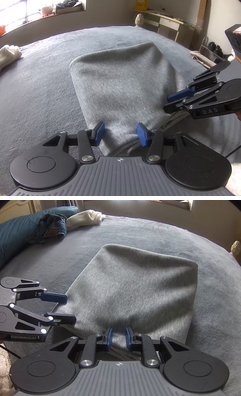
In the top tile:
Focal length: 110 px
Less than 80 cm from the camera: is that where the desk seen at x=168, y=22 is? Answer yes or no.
no
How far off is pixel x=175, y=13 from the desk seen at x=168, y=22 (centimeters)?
46.4 cm
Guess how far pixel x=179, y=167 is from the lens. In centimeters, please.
4.8 cm
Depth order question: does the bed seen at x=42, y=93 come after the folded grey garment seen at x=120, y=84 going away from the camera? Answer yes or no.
yes
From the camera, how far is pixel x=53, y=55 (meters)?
0.332 m
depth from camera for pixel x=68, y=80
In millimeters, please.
255 mm
